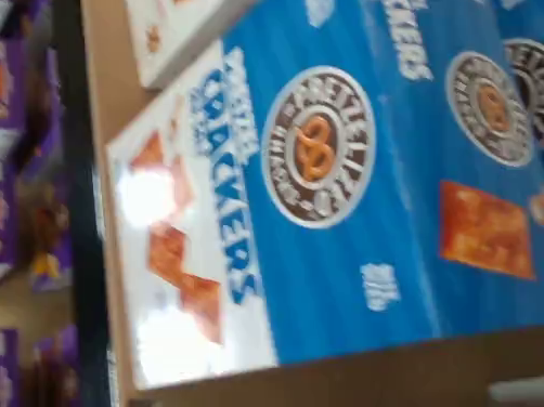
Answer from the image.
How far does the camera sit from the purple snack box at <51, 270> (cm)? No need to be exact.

The depth is 91 cm.

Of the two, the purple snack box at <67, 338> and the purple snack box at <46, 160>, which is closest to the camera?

That would be the purple snack box at <67, 338>.

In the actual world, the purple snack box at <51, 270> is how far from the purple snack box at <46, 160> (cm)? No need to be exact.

Approximately 17 cm.

